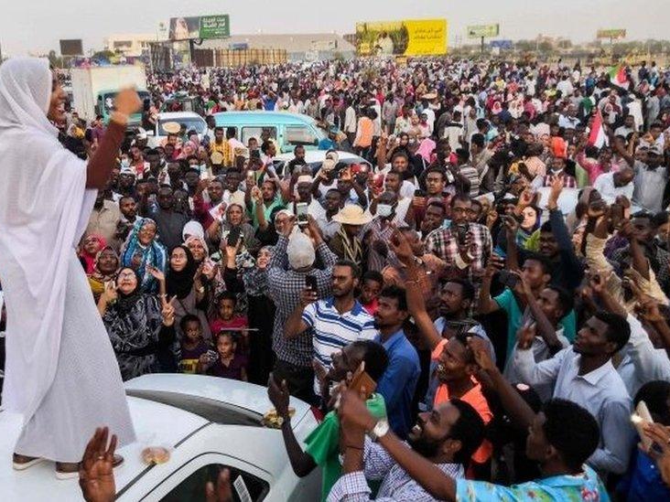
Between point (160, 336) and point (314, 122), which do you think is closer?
point (160, 336)

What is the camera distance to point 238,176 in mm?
8602

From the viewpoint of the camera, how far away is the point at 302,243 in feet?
15.6

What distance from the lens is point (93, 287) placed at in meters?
5.04

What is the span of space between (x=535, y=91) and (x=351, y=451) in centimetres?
2360

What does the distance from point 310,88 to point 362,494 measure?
26.3m

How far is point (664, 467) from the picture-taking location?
2349 millimetres

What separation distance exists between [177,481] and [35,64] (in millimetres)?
1657

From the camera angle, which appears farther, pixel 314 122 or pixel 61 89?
pixel 314 122

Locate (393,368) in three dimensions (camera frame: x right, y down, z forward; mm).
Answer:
(318, 646, 3702)

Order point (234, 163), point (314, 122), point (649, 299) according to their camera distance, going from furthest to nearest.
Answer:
1. point (314, 122)
2. point (234, 163)
3. point (649, 299)

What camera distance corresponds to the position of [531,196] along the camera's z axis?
657 centimetres

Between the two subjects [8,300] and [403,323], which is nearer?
[8,300]

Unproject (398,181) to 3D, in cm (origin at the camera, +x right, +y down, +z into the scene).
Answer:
(75, -82, 795)

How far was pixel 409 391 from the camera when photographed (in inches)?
150

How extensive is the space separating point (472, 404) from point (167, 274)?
298cm

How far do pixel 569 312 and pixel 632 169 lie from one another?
5.19 m

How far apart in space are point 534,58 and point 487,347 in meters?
53.5

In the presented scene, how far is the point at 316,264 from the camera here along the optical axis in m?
4.95

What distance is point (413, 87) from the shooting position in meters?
25.1

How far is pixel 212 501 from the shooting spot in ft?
7.41

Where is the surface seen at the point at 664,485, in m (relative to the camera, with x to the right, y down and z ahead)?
(1.36, 0.97, 2.84)

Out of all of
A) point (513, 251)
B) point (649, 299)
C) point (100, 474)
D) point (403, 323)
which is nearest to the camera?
point (100, 474)
